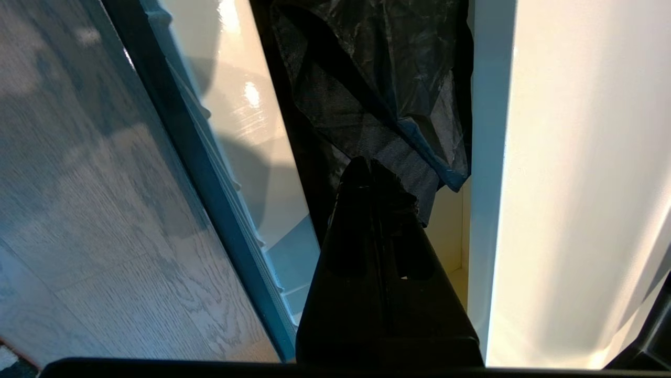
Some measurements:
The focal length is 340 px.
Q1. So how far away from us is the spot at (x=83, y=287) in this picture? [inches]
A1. 19.4 inches

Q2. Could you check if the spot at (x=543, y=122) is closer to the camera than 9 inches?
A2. yes

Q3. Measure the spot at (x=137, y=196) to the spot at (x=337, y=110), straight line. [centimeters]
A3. 44.2 centimeters

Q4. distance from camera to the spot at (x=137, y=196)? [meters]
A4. 0.475 meters

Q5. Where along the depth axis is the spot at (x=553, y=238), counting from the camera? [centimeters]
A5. 20.3 centimeters

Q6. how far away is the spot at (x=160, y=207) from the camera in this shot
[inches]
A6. 19.6 inches

